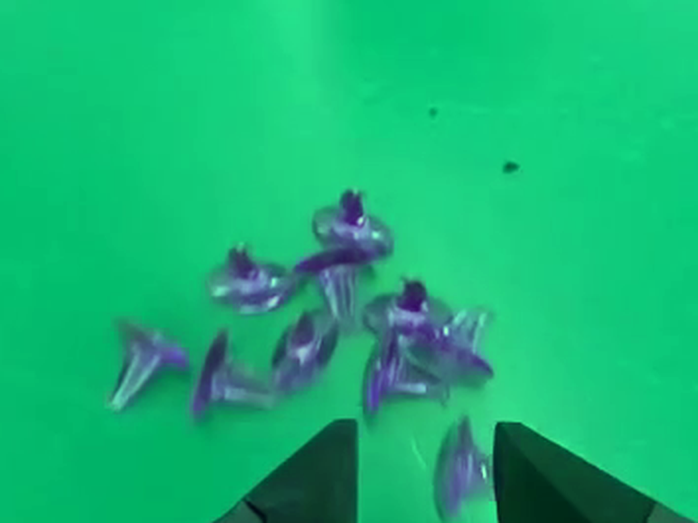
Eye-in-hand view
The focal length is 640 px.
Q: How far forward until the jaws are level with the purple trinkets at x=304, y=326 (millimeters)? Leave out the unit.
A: 71
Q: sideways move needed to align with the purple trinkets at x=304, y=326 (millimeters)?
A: left by 28
